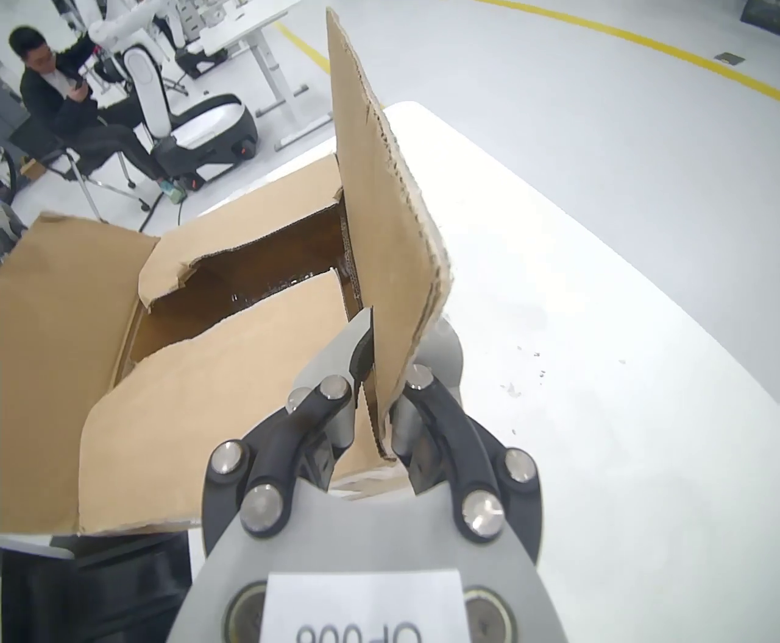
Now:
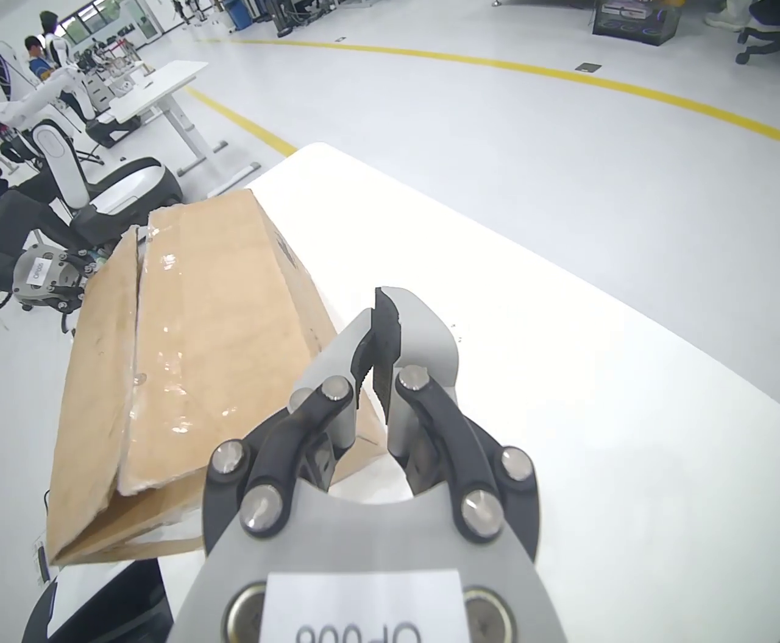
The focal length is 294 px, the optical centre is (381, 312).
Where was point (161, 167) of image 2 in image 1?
[241, 105]
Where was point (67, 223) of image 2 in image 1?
[148, 150]
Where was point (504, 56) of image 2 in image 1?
[631, 26]
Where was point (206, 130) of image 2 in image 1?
[289, 71]
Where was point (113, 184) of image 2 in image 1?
[194, 117]
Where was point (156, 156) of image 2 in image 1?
[238, 94]
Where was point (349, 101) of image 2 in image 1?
[442, 54]
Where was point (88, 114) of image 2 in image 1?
[179, 42]
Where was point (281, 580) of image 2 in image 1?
on the gripper
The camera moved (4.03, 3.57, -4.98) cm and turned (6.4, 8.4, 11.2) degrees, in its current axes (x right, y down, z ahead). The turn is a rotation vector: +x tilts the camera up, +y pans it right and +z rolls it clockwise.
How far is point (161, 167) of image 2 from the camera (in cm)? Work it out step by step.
In image 1: (241, 105)
Lens distortion: too large to triangulate
Depth ≈ 173.9 cm
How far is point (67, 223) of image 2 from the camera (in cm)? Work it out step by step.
In image 1: (148, 150)
Lens distortion: too large to triangulate
Depth ≈ 163.0 cm
